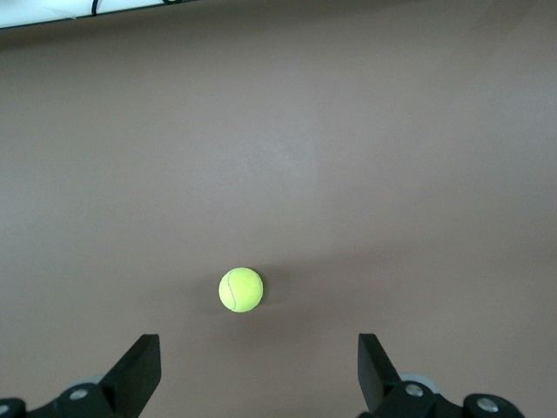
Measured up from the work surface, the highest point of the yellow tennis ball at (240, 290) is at 0.055 m.
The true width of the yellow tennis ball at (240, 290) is 0.064 m.
